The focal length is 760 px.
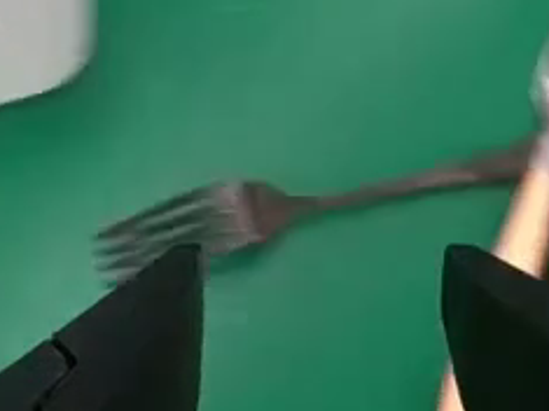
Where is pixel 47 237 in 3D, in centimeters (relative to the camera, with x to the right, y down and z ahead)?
(-8.2, 1.1, 27.4)

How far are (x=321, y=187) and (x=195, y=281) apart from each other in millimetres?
203

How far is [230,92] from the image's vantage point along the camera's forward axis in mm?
305

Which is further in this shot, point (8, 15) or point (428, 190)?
point (428, 190)

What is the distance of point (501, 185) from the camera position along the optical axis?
30.8 centimetres

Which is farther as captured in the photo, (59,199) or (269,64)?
(269,64)

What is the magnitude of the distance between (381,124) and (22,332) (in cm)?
15.9

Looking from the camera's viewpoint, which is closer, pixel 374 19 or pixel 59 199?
pixel 59 199

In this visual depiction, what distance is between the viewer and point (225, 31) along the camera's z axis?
0.314m

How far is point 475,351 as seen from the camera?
0.095 metres

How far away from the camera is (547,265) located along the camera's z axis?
0.297m

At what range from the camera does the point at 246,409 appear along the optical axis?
10.42 inches

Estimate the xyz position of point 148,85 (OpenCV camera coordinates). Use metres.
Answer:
(-0.051, -0.049, 0.300)

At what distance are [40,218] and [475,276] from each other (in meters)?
0.212

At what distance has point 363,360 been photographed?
27.6 cm

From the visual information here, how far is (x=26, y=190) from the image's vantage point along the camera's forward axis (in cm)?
27.9

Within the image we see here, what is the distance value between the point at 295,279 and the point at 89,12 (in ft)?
0.455
